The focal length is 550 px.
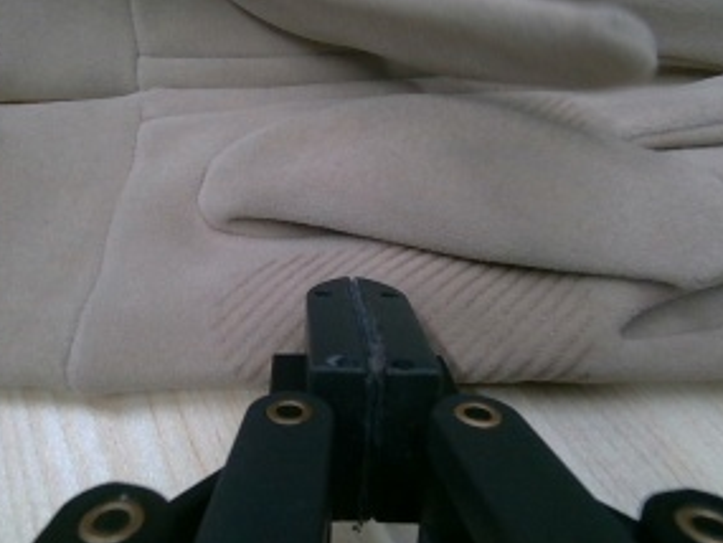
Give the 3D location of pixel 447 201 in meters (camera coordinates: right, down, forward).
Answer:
(0.016, -0.013, 0.109)

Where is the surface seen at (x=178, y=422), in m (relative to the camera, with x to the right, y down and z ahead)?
(-0.031, 0.026, 0.091)

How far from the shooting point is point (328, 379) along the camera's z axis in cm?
7.2

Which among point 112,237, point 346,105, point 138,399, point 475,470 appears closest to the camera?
point 475,470

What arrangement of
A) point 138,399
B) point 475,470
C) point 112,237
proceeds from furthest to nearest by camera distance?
point 112,237 > point 138,399 > point 475,470

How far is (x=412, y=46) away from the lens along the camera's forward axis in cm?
15.5

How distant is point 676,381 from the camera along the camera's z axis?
0.359 feet

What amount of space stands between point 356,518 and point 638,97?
119 mm

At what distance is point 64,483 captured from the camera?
0.104 meters

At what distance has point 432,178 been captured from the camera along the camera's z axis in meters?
0.114

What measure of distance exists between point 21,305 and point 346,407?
2.74 inches

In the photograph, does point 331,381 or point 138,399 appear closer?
point 331,381

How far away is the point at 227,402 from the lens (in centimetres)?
9.3

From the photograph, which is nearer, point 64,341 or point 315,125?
point 64,341

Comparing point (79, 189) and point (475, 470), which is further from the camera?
point (79, 189)

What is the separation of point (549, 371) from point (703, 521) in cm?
4.1

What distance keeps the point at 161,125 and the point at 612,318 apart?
11.7cm

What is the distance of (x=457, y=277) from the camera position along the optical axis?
10.2cm

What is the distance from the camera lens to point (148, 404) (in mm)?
92

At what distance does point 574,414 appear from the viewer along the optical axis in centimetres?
10.6

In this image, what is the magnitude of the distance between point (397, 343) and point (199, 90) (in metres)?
0.114

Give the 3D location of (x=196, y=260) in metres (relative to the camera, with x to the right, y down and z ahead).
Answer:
(-0.033, -0.002, 0.108)

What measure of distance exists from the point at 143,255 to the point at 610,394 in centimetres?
9.5
